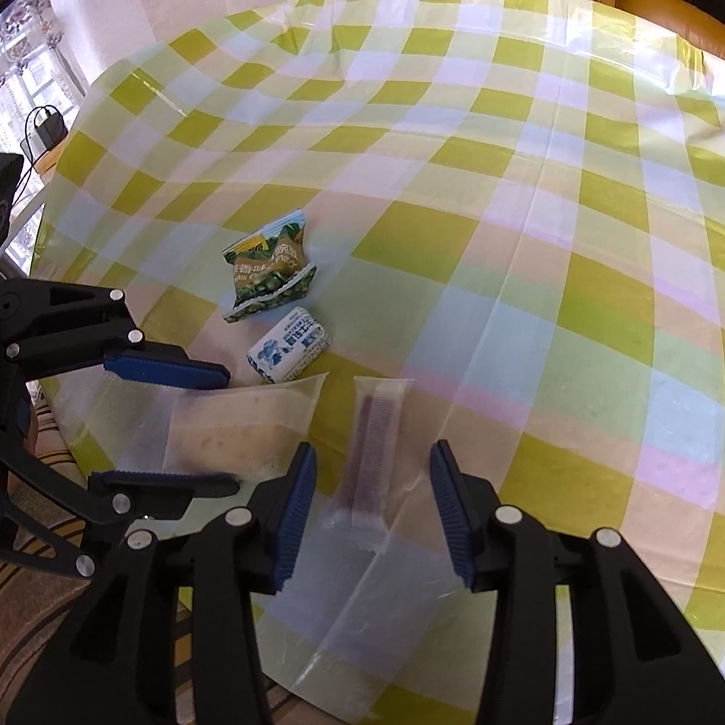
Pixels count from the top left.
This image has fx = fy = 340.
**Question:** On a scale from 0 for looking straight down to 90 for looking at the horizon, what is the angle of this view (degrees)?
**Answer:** 30

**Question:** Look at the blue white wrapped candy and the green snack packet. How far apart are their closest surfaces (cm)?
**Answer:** 1.5

